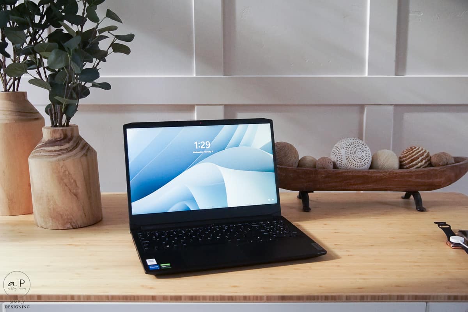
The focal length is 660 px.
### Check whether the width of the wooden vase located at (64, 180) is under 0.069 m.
No.

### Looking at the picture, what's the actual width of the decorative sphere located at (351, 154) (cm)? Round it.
Around 10 cm.

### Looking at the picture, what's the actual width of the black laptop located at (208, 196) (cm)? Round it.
Around 40 cm.

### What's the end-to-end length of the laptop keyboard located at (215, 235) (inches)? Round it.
Around 13 in.

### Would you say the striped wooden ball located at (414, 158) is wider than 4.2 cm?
Yes.

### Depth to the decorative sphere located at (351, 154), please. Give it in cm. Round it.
Around 164 cm.

